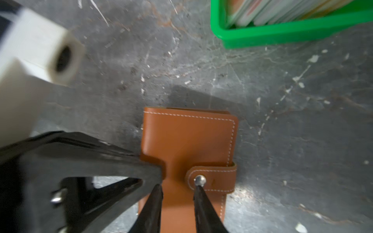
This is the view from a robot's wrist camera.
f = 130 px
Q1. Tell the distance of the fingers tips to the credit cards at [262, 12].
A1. Around 13.6 cm.

